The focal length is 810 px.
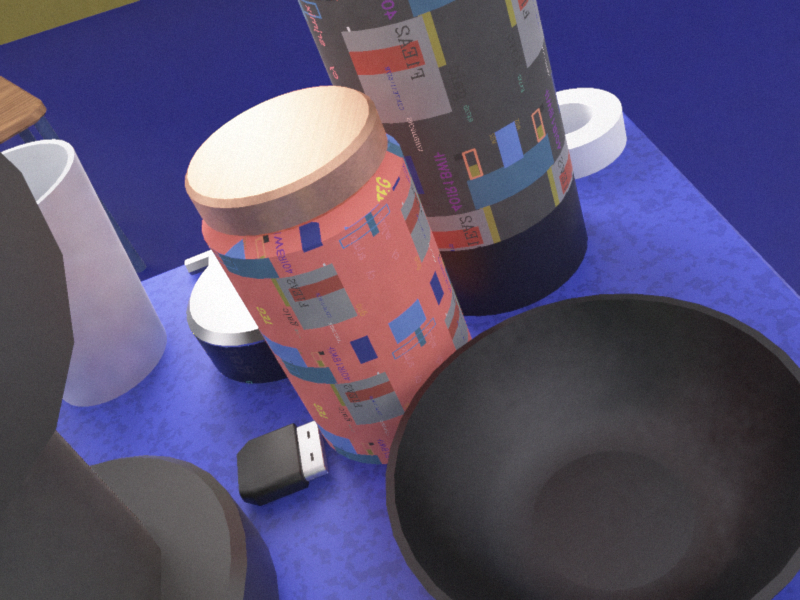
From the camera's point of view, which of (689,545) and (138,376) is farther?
(138,376)

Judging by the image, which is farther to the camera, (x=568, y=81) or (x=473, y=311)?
(x=568, y=81)

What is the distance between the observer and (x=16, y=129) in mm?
1691

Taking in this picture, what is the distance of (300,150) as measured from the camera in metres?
0.254

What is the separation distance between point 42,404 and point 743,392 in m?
0.213

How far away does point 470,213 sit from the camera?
33.3 cm

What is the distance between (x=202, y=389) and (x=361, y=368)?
0.144 meters

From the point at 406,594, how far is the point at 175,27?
3.446 meters

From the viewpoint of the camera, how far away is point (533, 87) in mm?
315

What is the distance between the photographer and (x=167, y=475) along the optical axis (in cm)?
31.1

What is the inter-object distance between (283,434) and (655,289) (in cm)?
17.1

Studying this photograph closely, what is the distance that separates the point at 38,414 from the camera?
0.678 feet

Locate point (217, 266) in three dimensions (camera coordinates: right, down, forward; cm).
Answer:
(-9.2, -1.7, 41.0)

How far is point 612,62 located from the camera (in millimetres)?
2001

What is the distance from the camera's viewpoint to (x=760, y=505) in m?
0.249

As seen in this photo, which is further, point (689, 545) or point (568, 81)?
point (568, 81)

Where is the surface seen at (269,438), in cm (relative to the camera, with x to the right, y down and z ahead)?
(-5.5, 5.9, 34.5)
